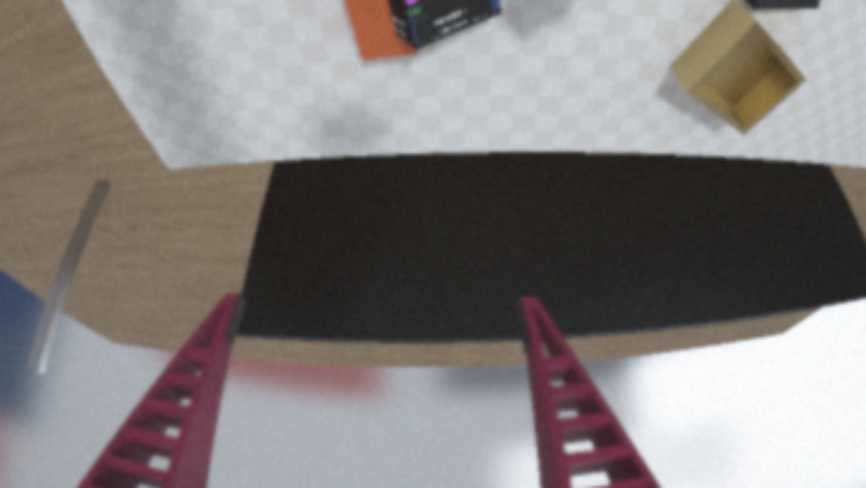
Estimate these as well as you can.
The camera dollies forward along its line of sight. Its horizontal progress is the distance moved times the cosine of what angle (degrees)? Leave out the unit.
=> 31
